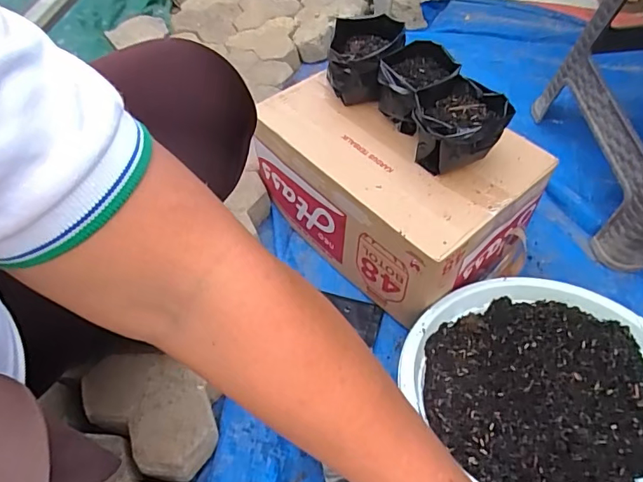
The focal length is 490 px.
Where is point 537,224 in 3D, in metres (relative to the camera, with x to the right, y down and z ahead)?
(0.358, -0.029, 0.791)

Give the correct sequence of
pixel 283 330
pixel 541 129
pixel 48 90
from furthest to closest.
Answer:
1. pixel 541 129
2. pixel 283 330
3. pixel 48 90

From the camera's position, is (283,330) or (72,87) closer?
(72,87)

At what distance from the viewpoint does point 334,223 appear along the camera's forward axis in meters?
0.68

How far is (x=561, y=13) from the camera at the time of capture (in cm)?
107.5

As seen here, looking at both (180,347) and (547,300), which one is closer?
(180,347)

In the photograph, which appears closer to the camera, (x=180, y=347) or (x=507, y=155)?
(x=180, y=347)

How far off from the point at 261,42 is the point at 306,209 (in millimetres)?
616

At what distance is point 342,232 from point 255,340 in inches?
18.33

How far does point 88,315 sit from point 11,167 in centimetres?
8.7

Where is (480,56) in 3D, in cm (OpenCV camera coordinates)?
(34.0, -39.6, 100.0)

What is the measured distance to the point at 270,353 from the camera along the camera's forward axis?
0.23 metres

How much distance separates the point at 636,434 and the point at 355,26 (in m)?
0.64

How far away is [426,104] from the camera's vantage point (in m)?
0.61

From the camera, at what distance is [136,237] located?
7.85 inches

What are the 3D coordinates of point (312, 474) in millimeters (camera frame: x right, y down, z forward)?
(-9, 270, 607)

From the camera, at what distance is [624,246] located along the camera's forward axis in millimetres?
698

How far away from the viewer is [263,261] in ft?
0.74

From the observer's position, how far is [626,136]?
65.8 cm

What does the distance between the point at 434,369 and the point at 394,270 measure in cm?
12.9

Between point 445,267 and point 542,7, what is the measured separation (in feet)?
2.82

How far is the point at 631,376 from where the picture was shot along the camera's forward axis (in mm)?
570

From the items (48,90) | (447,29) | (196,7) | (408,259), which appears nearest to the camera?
(48,90)
